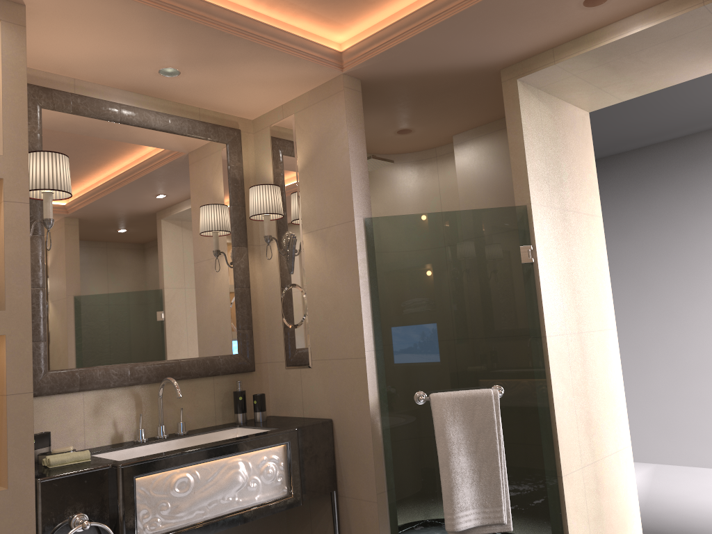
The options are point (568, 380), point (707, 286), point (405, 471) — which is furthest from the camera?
point (405, 471)

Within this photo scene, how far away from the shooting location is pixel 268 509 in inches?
101

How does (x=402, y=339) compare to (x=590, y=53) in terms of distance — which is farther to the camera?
(x=402, y=339)

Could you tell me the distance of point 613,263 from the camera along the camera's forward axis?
17.7 feet

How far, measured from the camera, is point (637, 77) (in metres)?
3.11

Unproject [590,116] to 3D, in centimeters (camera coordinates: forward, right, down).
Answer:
(435, 166, -106)

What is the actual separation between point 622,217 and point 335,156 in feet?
11.1

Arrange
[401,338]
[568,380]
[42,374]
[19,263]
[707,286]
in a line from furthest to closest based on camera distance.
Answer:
[401,338] > [707,286] > [568,380] > [42,374] > [19,263]

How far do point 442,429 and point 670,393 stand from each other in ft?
10.6

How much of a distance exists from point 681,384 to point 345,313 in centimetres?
347

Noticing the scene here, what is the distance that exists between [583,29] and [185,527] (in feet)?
8.66

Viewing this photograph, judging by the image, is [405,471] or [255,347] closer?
[255,347]

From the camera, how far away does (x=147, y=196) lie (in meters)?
2.95

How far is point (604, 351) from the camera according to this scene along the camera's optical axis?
3.28 meters

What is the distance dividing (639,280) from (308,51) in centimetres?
376

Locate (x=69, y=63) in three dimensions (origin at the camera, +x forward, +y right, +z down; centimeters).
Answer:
(265, -123, -88)

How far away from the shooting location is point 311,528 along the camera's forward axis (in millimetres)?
3048

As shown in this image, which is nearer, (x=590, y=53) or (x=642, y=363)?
(x=590, y=53)

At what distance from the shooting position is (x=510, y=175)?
375 centimetres

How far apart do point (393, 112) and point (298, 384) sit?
162 centimetres

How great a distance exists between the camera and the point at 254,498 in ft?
8.39

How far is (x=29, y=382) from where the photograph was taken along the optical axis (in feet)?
6.69

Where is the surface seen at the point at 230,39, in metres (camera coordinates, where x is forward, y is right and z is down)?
(2.56, -0.52, -0.94)
